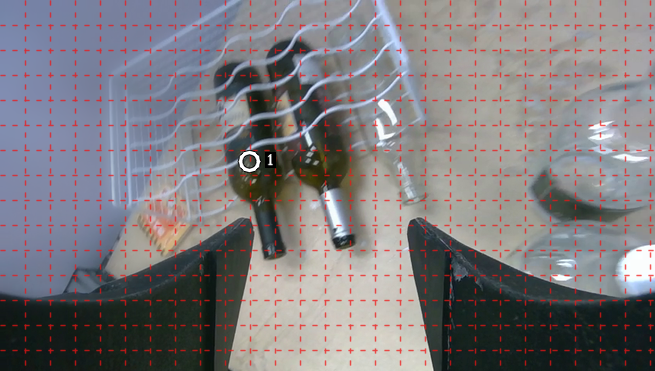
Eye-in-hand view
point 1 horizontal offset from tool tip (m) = 0.107 left
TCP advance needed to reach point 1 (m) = 0.219
